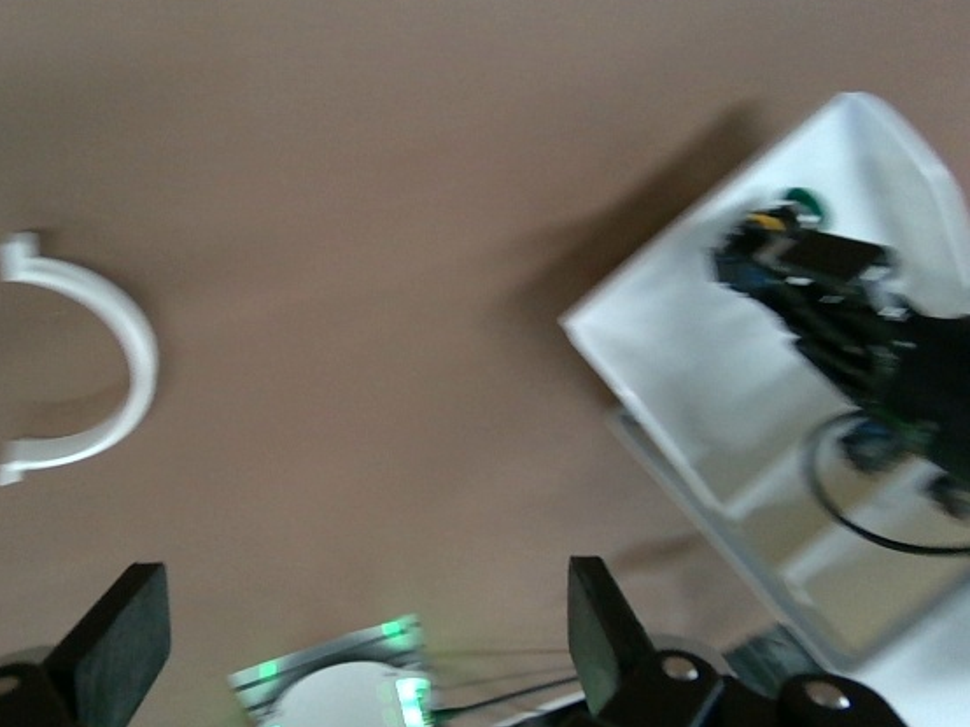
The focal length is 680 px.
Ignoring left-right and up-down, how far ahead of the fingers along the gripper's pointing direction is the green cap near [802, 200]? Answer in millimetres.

325 mm.

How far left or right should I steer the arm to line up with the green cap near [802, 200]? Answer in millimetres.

Right 284 mm.

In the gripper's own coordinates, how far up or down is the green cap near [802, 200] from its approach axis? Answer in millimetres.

Up 117 mm.

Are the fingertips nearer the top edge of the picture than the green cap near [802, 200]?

No.

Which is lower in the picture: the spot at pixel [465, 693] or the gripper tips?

The spot at pixel [465, 693].

